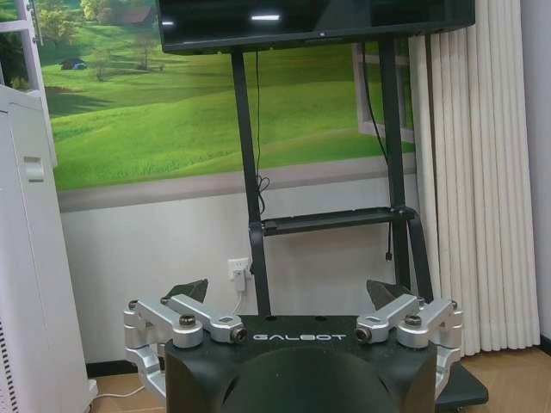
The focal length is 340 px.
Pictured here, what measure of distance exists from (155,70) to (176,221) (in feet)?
1.888

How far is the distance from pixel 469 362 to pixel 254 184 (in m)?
1.011

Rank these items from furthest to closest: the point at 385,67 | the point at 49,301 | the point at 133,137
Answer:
the point at 133,137, the point at 385,67, the point at 49,301

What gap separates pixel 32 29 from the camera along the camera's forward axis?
1.238m

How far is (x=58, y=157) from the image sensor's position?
4.210ft

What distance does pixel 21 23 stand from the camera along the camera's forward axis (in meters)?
1.235

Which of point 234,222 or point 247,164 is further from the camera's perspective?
point 234,222

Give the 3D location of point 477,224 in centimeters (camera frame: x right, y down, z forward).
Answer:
(73.3, 5.3, 118.6)

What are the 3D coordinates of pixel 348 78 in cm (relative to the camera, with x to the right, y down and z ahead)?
(29.3, -49.5, 127.1)

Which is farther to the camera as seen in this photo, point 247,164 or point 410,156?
point 410,156

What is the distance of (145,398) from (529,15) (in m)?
1.886

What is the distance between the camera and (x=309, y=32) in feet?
3.316

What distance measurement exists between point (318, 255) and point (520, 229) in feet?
2.378

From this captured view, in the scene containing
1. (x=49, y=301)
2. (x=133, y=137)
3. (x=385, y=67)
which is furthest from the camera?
(x=133, y=137)

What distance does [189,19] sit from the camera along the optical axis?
986mm

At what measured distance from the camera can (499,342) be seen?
4.002ft

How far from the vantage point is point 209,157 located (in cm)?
129.6

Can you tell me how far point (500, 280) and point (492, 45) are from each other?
0.821 m

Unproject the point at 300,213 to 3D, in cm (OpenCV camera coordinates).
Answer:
(11.8, 1.8, 132.7)

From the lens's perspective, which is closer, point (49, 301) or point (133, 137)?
point (49, 301)

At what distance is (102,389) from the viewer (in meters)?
1.285

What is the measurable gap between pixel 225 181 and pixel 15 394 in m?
0.871

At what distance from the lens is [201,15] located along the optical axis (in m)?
0.987
